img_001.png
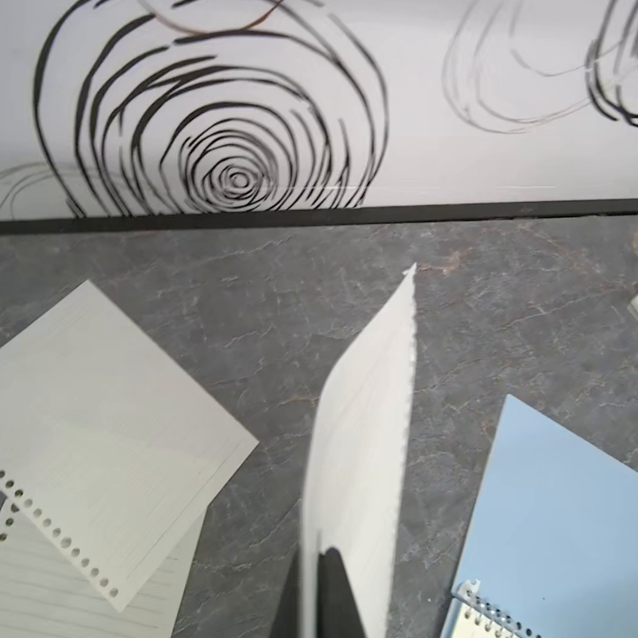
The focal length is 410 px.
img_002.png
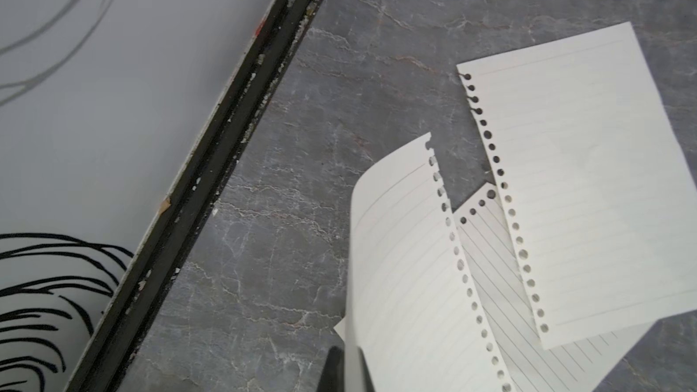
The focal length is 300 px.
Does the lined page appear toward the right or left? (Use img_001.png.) left
